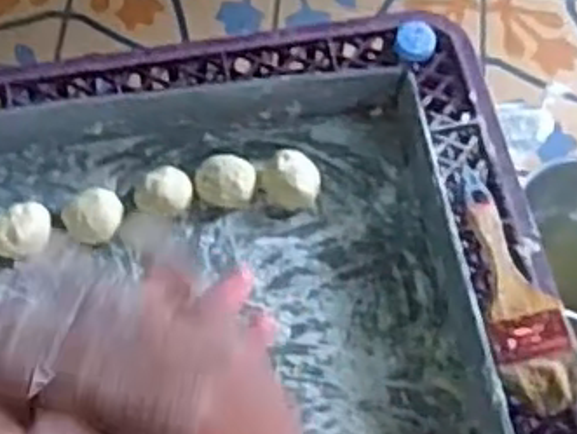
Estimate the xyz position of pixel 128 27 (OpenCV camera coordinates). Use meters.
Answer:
(-0.193, -0.229, 1.155)

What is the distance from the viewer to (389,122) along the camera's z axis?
0.798 meters

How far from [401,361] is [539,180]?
1.231 feet

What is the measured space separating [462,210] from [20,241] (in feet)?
1.116

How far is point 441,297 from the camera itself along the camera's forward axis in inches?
29.07

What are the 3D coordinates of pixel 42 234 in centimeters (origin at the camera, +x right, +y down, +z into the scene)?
(-18.8, 1.3, 73.3)

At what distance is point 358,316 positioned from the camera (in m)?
0.730

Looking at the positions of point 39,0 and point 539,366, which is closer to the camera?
point 539,366

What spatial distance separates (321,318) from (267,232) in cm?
7.9

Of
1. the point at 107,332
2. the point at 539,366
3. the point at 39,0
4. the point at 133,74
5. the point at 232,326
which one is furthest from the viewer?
the point at 39,0

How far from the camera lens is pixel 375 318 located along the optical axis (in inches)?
28.63

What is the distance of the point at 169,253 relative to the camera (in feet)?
2.434

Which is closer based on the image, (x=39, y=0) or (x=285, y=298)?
(x=285, y=298)

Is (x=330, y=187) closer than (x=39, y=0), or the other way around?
(x=330, y=187)

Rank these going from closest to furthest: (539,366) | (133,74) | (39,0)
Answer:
(539,366)
(133,74)
(39,0)

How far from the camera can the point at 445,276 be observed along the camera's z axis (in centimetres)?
74.2

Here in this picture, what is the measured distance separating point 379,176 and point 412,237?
0.192ft

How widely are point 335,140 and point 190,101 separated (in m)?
0.121

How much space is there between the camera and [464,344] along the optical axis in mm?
720

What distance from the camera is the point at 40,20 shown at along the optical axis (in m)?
1.163

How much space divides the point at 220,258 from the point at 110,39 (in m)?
0.500

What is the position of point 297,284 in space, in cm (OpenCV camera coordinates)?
(0.6, 5.2, 73.9)

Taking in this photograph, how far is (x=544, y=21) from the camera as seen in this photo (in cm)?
120.4
